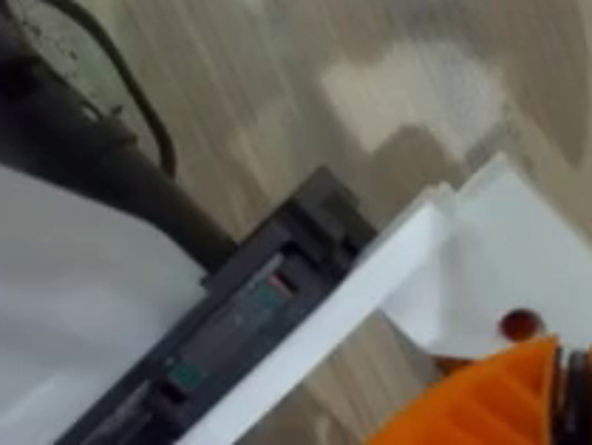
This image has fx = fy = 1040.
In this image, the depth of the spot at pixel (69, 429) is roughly 21.2 cm.
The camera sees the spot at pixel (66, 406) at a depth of 20.7 cm.
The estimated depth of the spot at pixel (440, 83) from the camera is 37.7 cm.
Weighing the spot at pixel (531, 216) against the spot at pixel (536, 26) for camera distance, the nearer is the spot at pixel (531, 216).
